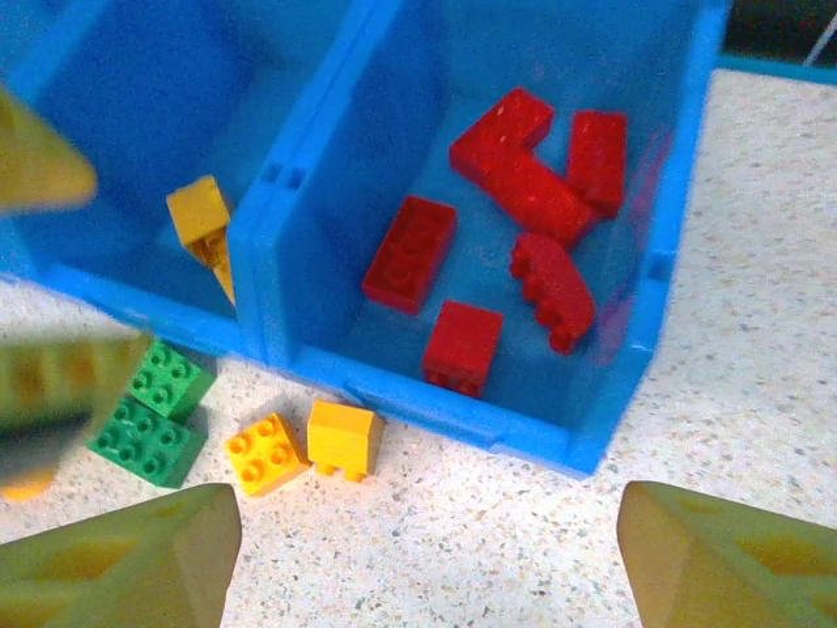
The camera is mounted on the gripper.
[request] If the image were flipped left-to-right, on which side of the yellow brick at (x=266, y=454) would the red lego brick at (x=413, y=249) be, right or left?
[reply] left
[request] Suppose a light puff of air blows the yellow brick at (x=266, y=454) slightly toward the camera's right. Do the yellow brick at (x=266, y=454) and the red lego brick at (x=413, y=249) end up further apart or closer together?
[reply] closer together
